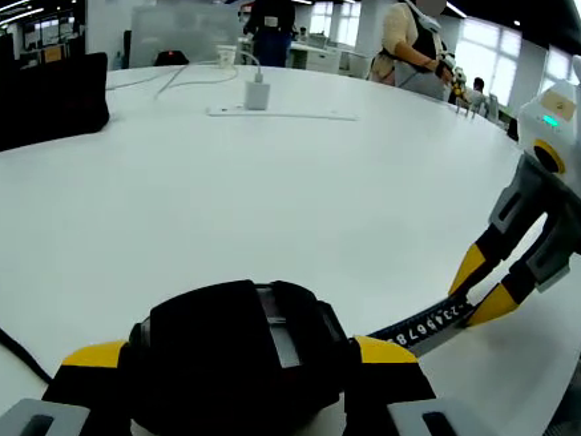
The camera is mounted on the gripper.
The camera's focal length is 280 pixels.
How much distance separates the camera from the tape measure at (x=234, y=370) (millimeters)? It's roughly 67 mm from the lens.
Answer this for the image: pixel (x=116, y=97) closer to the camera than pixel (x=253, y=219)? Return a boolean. False
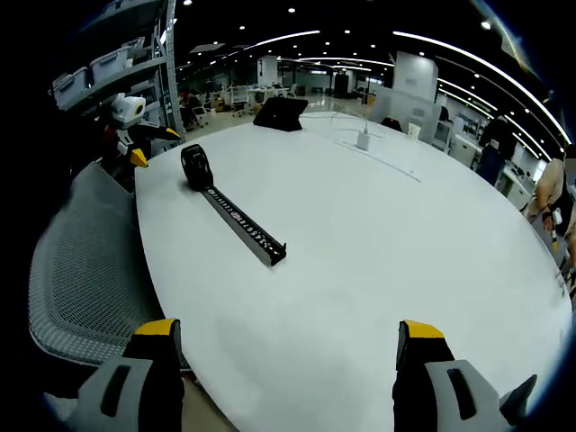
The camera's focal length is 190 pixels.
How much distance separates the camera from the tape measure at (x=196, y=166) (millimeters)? It's roughly 324 mm from the lens.
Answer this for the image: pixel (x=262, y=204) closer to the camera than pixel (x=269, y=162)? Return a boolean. True
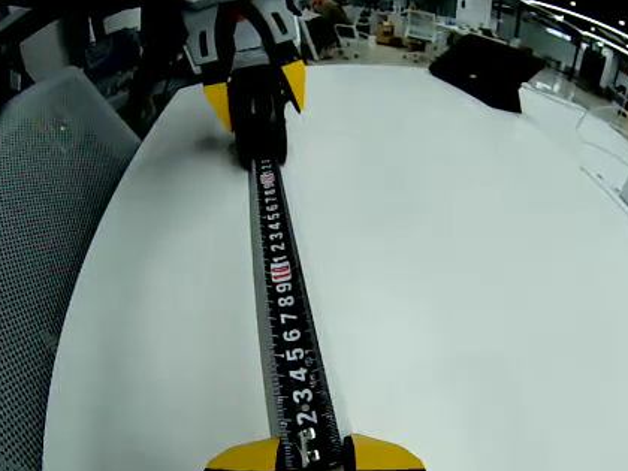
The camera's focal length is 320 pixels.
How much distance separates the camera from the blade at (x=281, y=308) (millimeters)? It's roughly 154 mm from the lens.
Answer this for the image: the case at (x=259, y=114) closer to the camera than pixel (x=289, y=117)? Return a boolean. True
